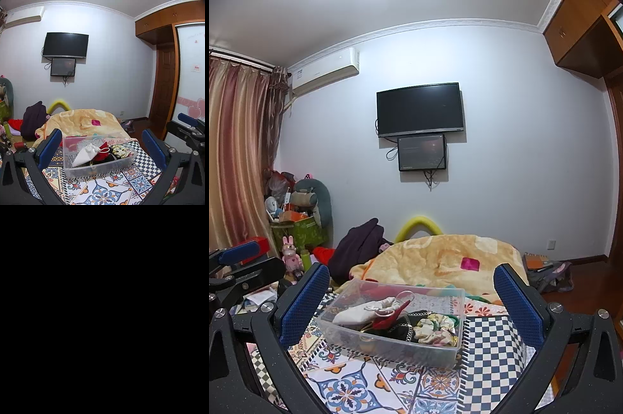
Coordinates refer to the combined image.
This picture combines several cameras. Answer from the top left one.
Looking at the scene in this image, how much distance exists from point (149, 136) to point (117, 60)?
6.181 ft

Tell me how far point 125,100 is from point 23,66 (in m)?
2.12

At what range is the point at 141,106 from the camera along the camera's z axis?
2.32 metres

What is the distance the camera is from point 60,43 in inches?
48.45

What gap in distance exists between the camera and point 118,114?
6.867 ft

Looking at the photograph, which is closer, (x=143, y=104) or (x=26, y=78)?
(x=26, y=78)

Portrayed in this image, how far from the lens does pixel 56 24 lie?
1.13 meters

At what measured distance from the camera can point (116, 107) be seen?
79.47 inches

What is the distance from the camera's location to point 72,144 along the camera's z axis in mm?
373

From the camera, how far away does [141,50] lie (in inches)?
74.87

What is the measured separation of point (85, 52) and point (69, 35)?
0.42 m

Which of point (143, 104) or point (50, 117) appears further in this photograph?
point (143, 104)

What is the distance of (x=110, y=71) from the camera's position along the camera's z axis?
5.768 feet

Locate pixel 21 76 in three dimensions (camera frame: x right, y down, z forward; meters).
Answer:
(-1.365, -0.439, 1.158)

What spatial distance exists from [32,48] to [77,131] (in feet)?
5.04

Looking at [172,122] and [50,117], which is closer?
[172,122]

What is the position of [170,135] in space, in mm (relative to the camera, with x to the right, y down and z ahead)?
(1069, 522, 1175)
